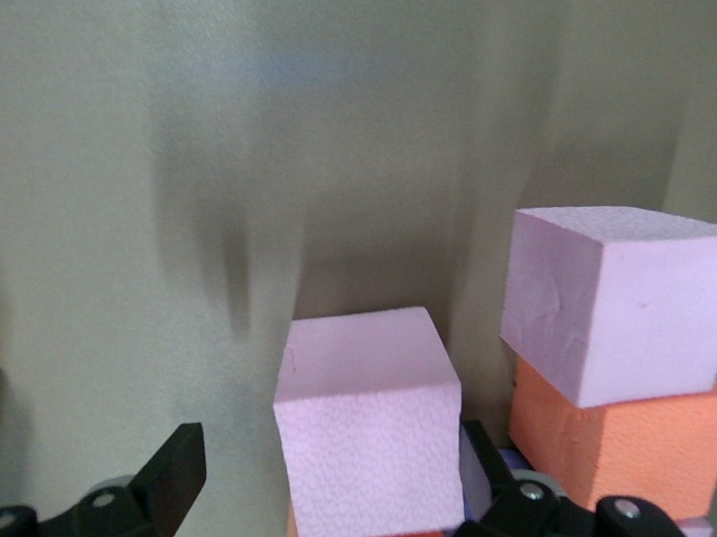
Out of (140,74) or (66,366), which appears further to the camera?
(66,366)

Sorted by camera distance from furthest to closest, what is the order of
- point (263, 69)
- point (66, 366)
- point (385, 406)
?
point (66, 366) → point (263, 69) → point (385, 406)

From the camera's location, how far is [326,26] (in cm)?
15.9

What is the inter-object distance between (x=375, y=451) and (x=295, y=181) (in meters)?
0.105

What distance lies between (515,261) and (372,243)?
6.5 centimetres

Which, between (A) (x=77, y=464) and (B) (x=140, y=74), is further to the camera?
(A) (x=77, y=464)

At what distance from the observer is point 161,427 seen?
196 mm

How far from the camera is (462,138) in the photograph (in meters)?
0.179

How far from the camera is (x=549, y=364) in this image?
0.565 ft

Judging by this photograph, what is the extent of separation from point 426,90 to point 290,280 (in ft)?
0.312

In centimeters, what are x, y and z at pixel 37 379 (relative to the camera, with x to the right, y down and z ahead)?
(-13.5, 4.6, 18.0)

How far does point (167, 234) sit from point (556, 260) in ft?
0.498

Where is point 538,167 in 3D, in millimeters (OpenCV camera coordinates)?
(78, -45, 189)

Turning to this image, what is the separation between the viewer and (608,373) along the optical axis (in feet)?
0.506

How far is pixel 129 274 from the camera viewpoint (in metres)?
0.173

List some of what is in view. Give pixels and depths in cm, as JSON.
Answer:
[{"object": "pink block", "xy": [370, 420], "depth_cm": 13.8}]

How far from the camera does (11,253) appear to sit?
0.537 ft

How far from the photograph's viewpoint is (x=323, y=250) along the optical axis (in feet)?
0.602
